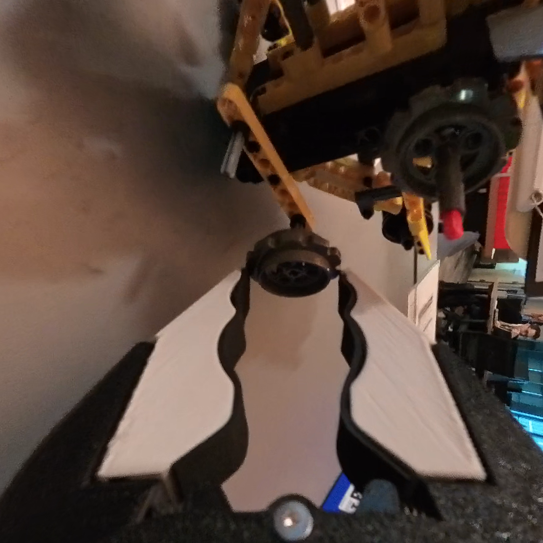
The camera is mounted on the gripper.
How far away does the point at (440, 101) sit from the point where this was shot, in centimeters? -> 9.3
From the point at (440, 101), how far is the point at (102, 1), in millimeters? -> 118
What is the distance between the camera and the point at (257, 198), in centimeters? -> 20.0
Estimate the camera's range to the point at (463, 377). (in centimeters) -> 7.7
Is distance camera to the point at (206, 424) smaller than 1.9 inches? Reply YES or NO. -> NO.
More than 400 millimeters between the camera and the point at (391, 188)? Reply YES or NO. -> NO.
